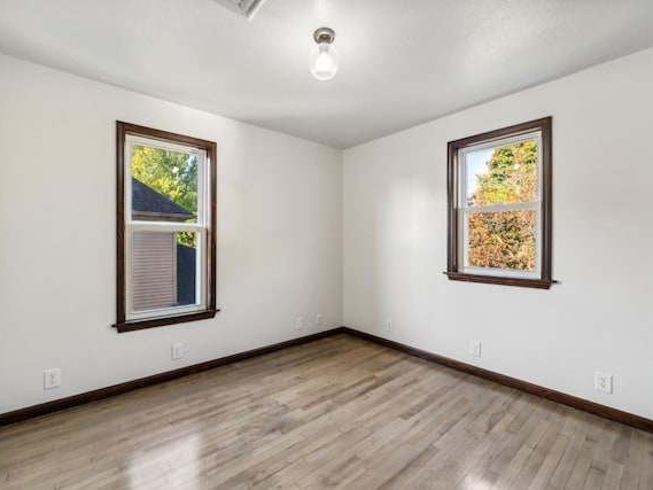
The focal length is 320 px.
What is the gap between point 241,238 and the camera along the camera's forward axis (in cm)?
336

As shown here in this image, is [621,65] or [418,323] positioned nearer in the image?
[621,65]

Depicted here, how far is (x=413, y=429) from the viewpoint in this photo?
84.8 inches

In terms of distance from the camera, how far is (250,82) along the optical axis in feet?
8.24

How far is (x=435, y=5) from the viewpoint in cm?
172

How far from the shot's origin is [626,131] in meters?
2.25

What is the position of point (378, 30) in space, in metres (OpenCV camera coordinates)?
(0.31, -1.29, 1.90)

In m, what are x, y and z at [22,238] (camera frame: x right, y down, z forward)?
(-2.13, -0.05, 2.14)

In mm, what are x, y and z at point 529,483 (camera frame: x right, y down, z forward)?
(1068, 1258, 1694)

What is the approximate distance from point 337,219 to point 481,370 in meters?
2.41

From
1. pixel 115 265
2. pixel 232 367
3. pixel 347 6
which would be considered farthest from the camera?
pixel 232 367

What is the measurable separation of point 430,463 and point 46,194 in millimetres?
3124

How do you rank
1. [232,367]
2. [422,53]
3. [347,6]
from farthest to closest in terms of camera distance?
1. [232,367]
2. [422,53]
3. [347,6]

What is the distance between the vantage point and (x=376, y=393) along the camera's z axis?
267 centimetres

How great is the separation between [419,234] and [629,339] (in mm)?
1828

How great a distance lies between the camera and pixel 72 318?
7.68 ft

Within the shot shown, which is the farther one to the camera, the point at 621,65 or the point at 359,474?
the point at 621,65

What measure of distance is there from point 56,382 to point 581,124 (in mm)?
4359

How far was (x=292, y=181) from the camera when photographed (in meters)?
3.81

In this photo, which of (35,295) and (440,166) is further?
(440,166)

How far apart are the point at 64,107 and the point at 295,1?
192 centimetres

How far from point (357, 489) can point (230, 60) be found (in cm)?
275

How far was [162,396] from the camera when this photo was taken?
2545 mm
